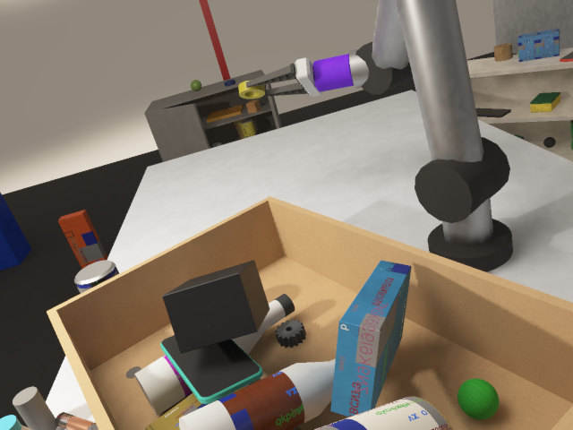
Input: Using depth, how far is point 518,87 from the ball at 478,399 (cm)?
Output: 167 cm
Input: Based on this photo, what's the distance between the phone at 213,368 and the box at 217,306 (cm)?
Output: 7 cm
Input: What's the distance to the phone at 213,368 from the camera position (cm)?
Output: 55 cm
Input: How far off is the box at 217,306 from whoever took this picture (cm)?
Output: 53 cm
